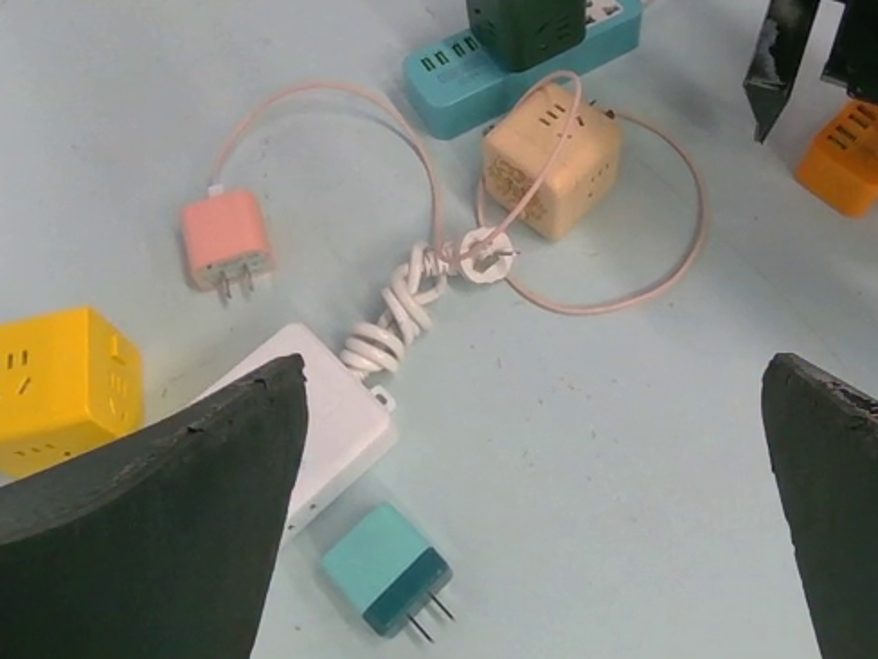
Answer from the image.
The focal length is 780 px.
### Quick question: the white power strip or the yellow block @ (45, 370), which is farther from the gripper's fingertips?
the yellow block

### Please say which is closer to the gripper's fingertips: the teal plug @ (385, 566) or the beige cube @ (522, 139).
the teal plug

